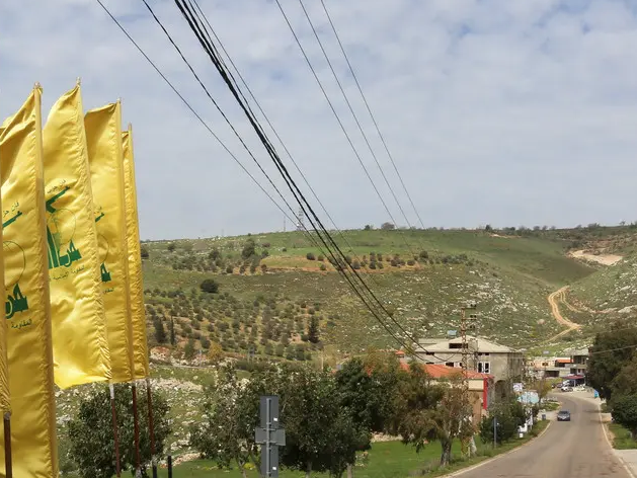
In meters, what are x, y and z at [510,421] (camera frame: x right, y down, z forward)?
(14.15, 13.44, 67.12)

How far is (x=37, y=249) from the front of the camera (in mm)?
8148

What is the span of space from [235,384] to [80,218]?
2040 centimetres

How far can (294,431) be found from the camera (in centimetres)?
2966

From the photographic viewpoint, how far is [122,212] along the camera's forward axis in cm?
1202

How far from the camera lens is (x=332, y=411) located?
100 ft

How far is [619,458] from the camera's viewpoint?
48.2m

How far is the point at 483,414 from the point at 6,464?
228 ft

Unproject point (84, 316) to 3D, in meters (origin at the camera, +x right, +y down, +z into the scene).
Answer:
(-2.68, 0.89, 10.58)

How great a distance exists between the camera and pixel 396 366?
4874cm

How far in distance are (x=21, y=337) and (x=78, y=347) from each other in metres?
2.77

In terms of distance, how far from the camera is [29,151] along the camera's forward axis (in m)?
8.64

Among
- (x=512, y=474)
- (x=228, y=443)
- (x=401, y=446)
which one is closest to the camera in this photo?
(x=228, y=443)

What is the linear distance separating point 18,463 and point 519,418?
65.6 metres

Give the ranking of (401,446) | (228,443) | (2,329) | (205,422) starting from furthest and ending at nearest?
(401,446) > (205,422) > (228,443) > (2,329)

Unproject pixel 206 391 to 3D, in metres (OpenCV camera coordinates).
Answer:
(-3.62, 4.93, 29.67)

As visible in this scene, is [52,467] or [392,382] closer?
[52,467]

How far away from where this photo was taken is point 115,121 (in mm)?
12114

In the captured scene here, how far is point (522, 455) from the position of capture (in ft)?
173

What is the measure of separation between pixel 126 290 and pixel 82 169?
6.76 ft

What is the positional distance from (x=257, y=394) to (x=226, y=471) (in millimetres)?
24453

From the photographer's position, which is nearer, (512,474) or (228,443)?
(228,443)

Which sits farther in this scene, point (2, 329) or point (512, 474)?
point (512, 474)
